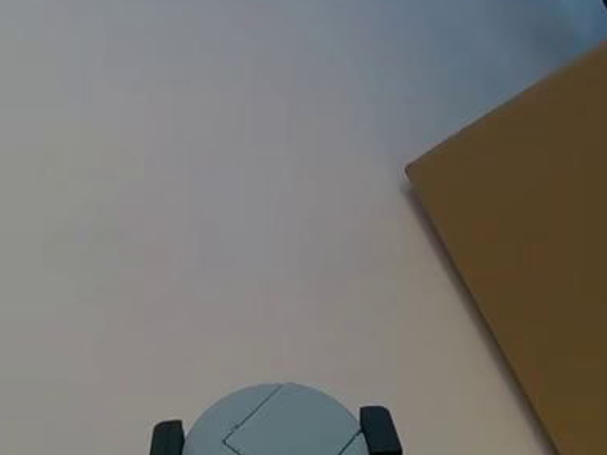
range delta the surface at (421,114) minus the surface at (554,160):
252 millimeters.
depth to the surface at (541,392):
911 millimeters.
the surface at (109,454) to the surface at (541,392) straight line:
639 millimeters.
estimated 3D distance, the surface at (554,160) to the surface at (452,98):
385 millimeters.
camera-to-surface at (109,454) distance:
517 millimeters.
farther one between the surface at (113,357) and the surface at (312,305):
The surface at (312,305).
